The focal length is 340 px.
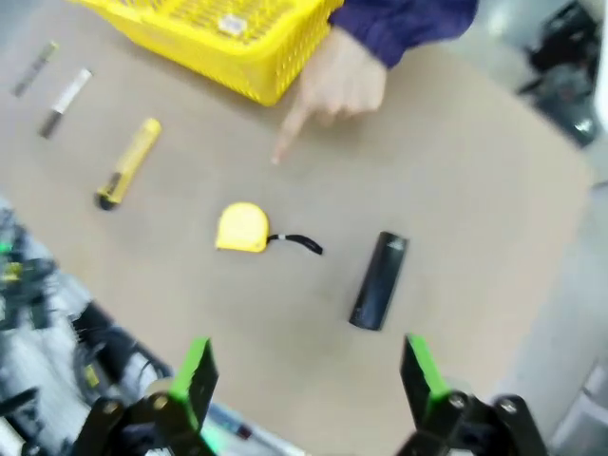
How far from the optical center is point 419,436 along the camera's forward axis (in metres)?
0.075

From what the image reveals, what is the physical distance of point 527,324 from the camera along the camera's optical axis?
403 mm

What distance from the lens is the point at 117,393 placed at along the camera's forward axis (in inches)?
20.22

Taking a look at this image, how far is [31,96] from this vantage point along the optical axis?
0.461 metres

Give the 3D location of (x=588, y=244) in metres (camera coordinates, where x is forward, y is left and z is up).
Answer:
(1.202, -1.312, -0.038)

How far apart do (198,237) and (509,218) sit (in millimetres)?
416

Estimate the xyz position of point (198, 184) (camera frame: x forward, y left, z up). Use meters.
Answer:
(0.431, 0.138, 0.067)

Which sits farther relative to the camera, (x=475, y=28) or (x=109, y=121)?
(x=475, y=28)

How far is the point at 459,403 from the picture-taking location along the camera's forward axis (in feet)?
0.278

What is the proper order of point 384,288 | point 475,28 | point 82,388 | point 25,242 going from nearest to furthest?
point 384,288 < point 82,388 < point 25,242 < point 475,28

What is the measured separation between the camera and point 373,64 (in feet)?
0.998

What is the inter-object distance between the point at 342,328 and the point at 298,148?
231 mm

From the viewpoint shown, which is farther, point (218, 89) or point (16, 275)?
point (16, 275)

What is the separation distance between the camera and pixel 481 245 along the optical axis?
1.353 ft

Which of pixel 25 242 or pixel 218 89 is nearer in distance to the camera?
pixel 218 89

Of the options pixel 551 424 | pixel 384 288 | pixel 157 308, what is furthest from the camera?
pixel 551 424

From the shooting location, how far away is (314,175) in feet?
1.399

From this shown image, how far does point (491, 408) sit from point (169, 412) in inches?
3.76

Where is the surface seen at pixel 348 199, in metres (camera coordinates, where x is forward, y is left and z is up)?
(0.422, -0.054, 0.045)

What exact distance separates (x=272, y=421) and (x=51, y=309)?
518mm

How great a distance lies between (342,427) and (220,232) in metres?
0.296

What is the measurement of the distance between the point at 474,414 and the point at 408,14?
33.2cm

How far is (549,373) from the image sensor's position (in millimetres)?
1170
